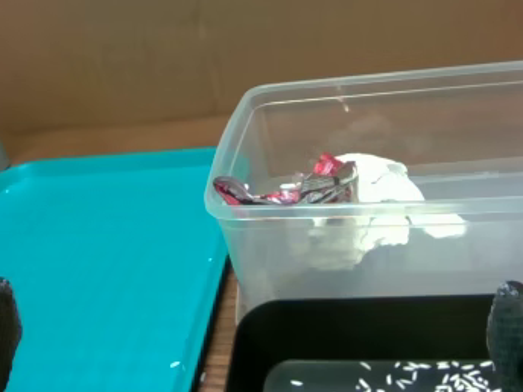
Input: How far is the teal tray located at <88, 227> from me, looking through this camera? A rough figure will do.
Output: 46 centimetres
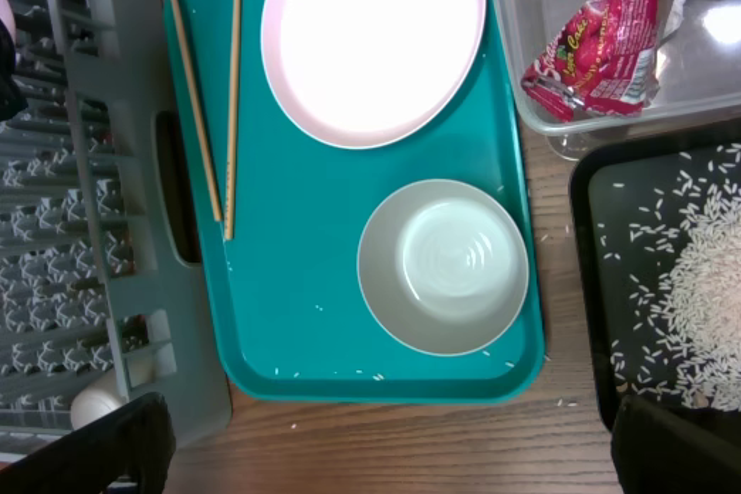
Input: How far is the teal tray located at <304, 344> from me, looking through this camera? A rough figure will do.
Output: 42 centimetres
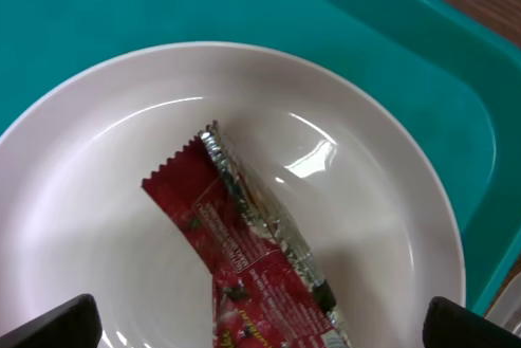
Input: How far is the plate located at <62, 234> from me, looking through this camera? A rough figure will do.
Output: 13 centimetres
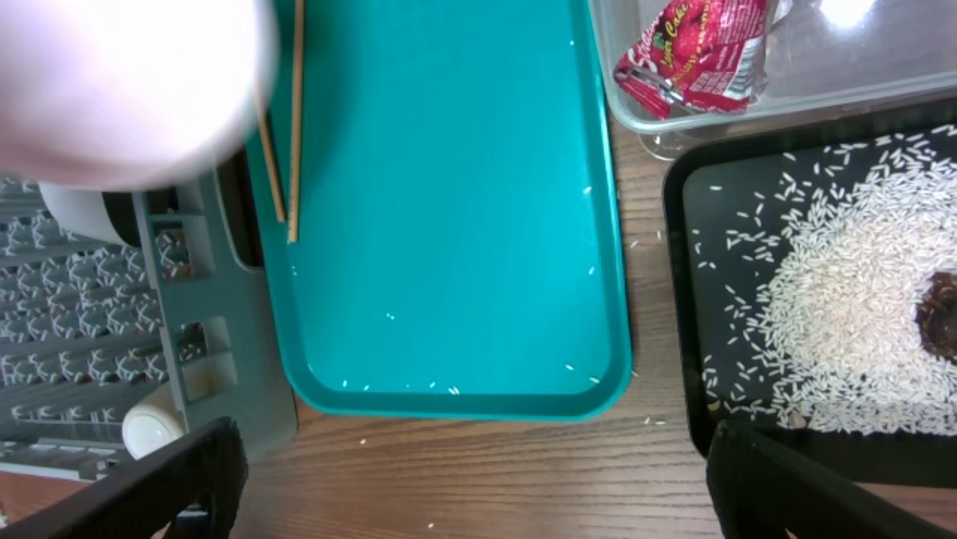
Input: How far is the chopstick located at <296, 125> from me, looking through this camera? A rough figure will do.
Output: 41 centimetres
